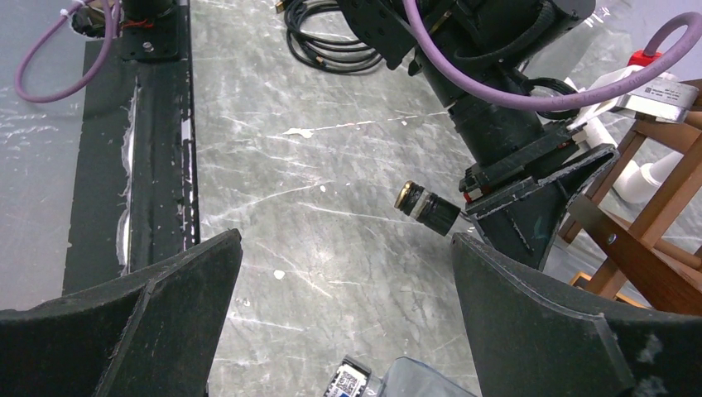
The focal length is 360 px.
**Compare the depth of pixel (393, 323) and pixel (637, 85); which is closer to the camera?**
pixel (637, 85)

**Which is closer: pixel (291, 308), pixel (454, 170)?**
pixel (291, 308)

**Where along the depth axis is pixel (309, 303), counting from the camera? No need to be exact.**
343 mm

**Is the camera more than 200 mm away from pixel (435, 225)?**
yes

**what is distance of pixel (307, 195) to the camera
No need to be exact.**
398 mm

**Pixel (637, 85) is how far from pixel (309, 303)? No need to be exact.**
295 mm

